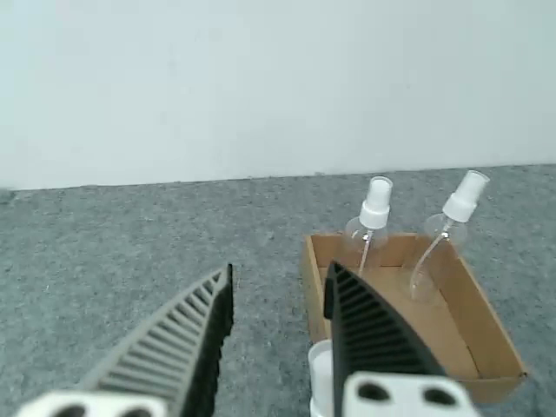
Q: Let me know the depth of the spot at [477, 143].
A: It's roughly 60.7 cm from the lens.
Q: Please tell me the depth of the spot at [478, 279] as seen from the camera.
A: 45.4 cm from the camera.
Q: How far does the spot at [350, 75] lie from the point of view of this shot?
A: It's about 48.6 cm away.
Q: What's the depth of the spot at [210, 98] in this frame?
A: Approximately 47.0 cm.
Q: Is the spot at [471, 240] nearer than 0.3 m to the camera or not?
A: no
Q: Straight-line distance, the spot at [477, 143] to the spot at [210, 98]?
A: Approximately 41.3 cm.
